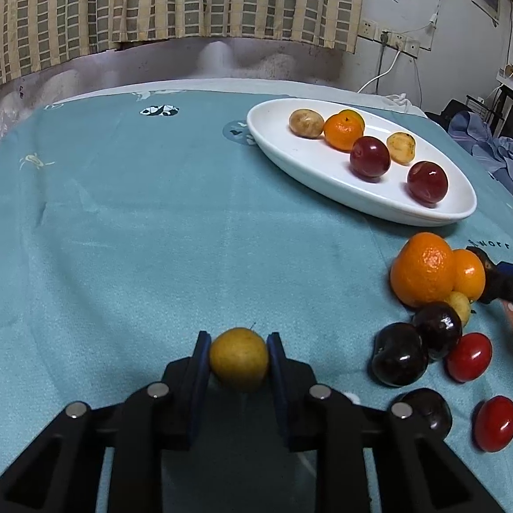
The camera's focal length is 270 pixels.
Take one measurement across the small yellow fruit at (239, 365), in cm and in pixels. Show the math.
Real size ≈ 2.5 cm
Opposite edges: (239, 327), (239, 389)
Size in pixels = 389 - 327 = 62 px
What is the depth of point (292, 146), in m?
0.257
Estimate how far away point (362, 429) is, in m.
0.061
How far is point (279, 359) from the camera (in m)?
0.096
